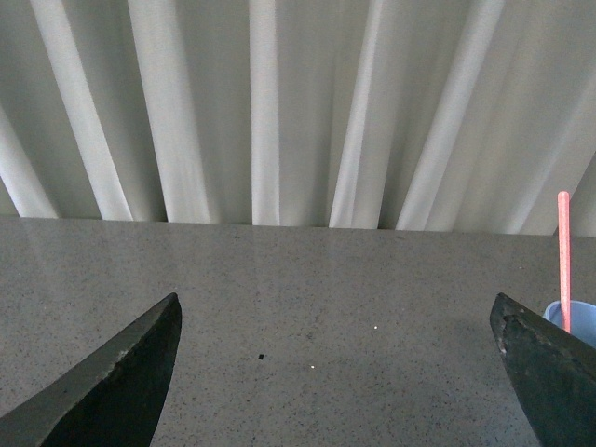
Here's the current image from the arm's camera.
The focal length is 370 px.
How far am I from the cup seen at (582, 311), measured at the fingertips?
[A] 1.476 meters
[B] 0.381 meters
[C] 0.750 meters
B

